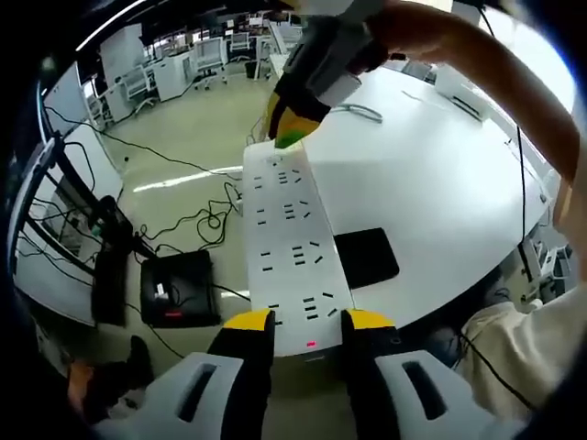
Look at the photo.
I want to know how far pixel x=354, y=146 is from the camera. I need it in mm.
257 mm
distance from camera to pixel x=338, y=281? I need it in mm.
137 mm
How far off is pixel x=176, y=135 from pixel x=338, y=281? I need it in mm.
2126 mm
Distance of pixel x=412, y=119 from the lens? I need it in mm.
368 mm
How far is pixel x=176, y=135 from where the picture was taken? I need it in mm.
1503 mm
Depth-wise, which is further back, pixel x=397, y=349 or pixel x=431, y=134?
pixel x=431, y=134
Could you estimate how far pixel x=359, y=189 is from the camera? I need it in mm.
209 mm
Distance between pixel x=397, y=349 and pixel x=354, y=146 please
I need it in mm.
257 mm
